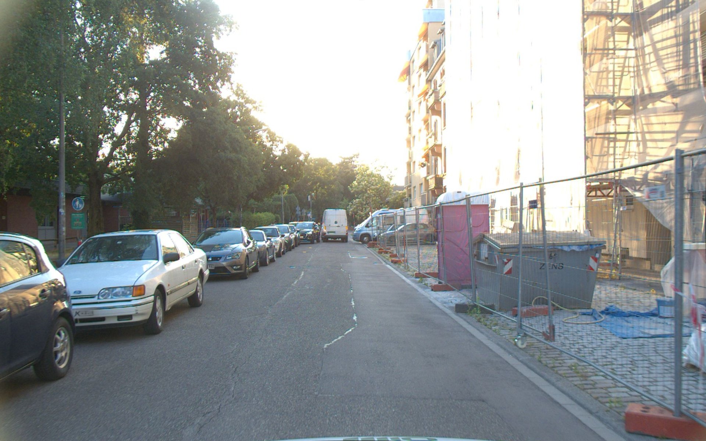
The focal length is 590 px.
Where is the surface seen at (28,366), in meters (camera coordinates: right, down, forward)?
(-3.02, 1.30, 5.41)

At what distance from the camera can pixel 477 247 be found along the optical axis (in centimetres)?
1244

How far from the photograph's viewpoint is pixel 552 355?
6867 mm

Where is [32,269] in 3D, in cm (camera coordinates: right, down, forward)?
(-311, 48, 566)

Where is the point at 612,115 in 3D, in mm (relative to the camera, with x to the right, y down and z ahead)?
(7557, -2881, 17655)

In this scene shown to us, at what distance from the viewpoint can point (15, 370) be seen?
4986 millimetres

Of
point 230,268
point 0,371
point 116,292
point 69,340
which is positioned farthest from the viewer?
point 230,268

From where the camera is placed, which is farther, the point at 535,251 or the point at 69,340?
the point at 535,251

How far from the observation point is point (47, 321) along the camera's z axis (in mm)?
5582

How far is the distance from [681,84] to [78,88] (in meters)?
13.3

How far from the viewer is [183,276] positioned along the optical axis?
9.70 meters

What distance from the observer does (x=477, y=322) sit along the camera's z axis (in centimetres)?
939

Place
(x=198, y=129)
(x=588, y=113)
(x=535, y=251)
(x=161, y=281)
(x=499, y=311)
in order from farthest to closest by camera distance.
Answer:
(x=198, y=129), (x=588, y=113), (x=535, y=251), (x=499, y=311), (x=161, y=281)

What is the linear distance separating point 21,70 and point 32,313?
7517 mm

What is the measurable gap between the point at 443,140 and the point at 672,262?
122ft

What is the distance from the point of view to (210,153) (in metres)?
27.3

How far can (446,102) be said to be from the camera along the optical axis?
1582 inches

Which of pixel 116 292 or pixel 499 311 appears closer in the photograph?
pixel 116 292

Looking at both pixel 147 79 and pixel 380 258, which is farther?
pixel 380 258

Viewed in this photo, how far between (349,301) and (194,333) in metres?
4.20

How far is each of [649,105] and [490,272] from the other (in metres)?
6.45

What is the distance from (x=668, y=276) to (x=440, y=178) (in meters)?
39.1

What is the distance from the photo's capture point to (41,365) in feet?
18.4
